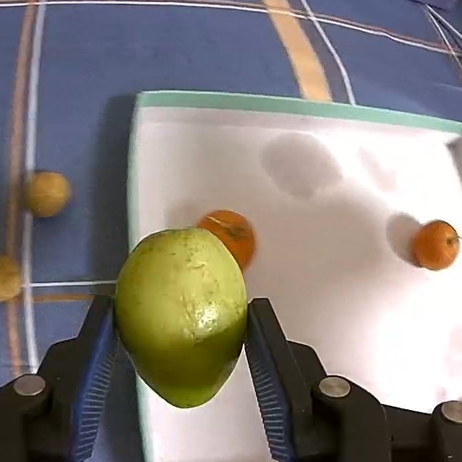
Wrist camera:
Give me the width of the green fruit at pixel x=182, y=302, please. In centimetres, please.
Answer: 3.4
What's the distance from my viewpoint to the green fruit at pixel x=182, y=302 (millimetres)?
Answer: 100
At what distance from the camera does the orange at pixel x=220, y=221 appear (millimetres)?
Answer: 214
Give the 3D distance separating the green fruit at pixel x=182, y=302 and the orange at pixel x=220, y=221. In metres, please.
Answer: 0.117
